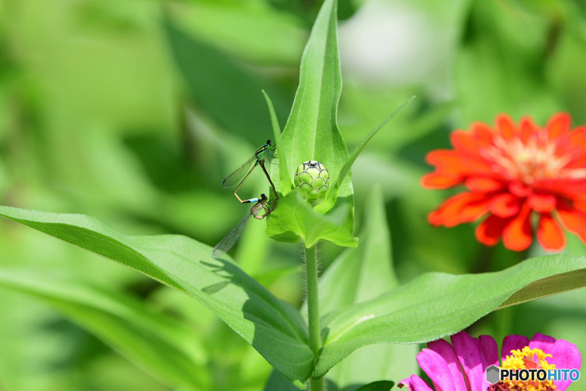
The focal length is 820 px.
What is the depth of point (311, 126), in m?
0.197
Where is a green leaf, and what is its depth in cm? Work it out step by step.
Position in the image: (361, 288)
Edge pixels: (369, 381), (371, 191)
Apparent span = sqrt((371 - 369)^2 + (381 - 191)^2) = 190 px
Physical span ≈ 5.6 cm
Depth = focal length * physical span / apparent span = 820 * 5.6 / 190 = 24.2 cm
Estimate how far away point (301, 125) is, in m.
0.197
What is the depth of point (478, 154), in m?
0.266
